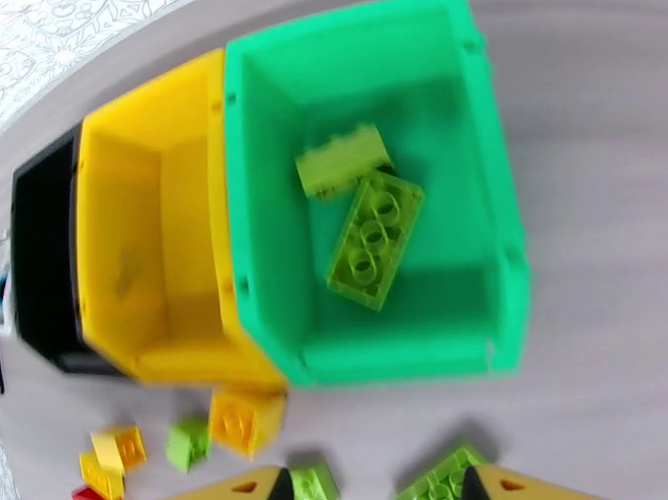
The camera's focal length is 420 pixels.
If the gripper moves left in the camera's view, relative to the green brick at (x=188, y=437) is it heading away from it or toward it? Toward it.
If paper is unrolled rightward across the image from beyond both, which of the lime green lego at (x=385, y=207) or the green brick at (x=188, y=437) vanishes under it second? The lime green lego.
